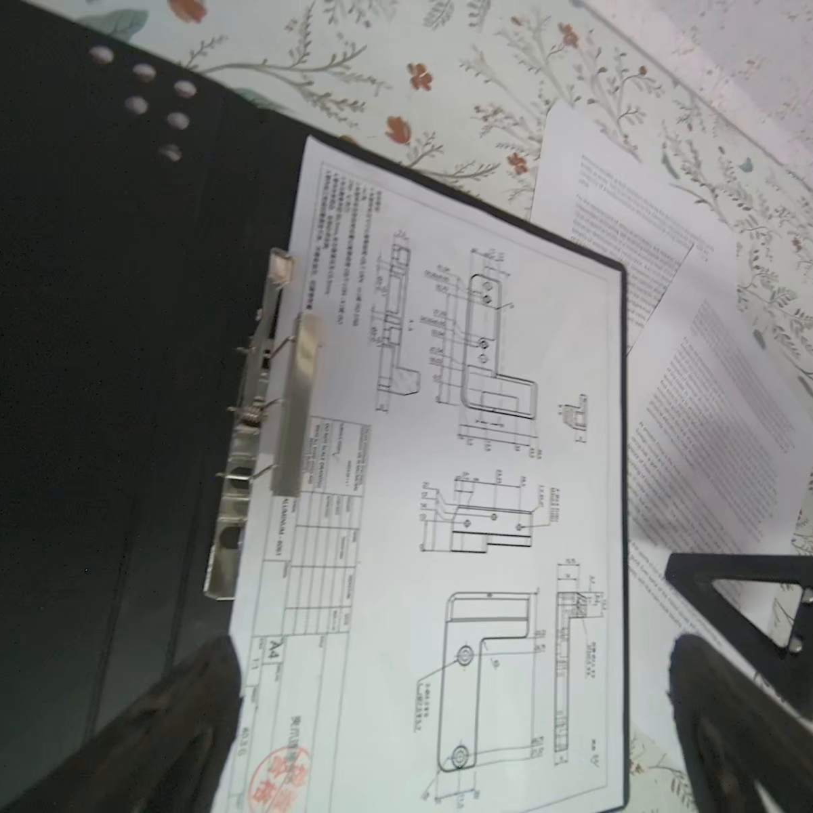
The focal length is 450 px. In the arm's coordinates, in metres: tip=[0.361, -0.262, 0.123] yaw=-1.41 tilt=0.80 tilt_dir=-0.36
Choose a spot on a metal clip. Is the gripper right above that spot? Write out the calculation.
Metal clip: pixel (291, 402)
Spot straight below the gripper: (329, 583)
Error right in the picture ≈ -0.022 m
Error up in the picture ≈ 0.067 m
Picture right, in the arm's axes = (cos(yaw), sin(yaw)) = (cos(-1.41), sin(-1.41)) = (0.160, -0.987)
Picture up, in the arm's axes = (-sin(yaw), cos(yaw)) = (0.987, 0.160)
Move = error right · picture right + error up · picture up = -0.022 · (0.160, -0.987) + 0.067 · (0.987, 0.160) = (0.063, 0.032) m
New position = tip + move = (0.361, -0.262) + (0.063, 0.032) = (0.424, -0.230) m
Length of the move = √(0.063² + 0.032²) = 0.071 m
Lined up (within 0.02 m)? 0.071 ≥ 0.02, so no
